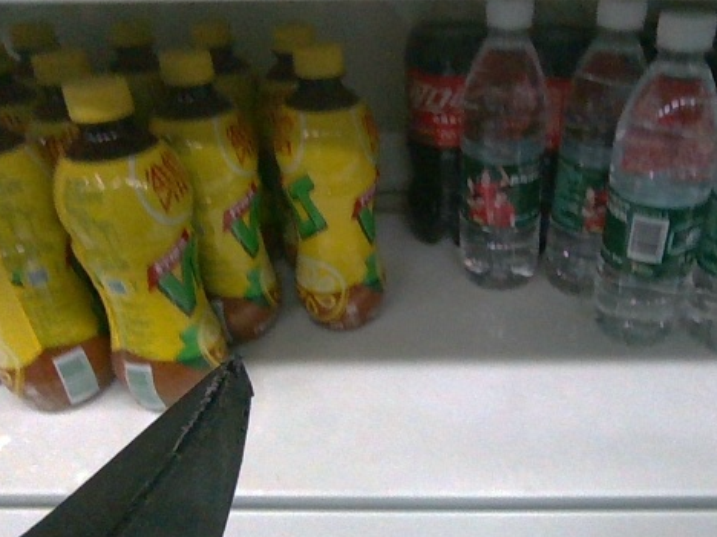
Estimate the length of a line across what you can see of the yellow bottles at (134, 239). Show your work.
Actual span ~ 6.3 cm
Opposite edges: (78, 261), (194, 218)
Apparent span = sqrt((194 - 78)**2 + (261 - 218)**2) = 124 px
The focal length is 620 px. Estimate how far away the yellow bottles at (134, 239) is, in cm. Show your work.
Distance from the camera = focal length * actual span / apparent span = 620 * 6.3 / 124 = 31.5 cm
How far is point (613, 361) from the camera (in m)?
0.431
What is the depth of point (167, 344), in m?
0.358
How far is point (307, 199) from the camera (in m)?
0.392
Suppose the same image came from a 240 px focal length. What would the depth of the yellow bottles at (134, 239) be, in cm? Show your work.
Distance from the camera = focal length * actual span / apparent span = 240 * 6.3 / 124 = 12.2 cm
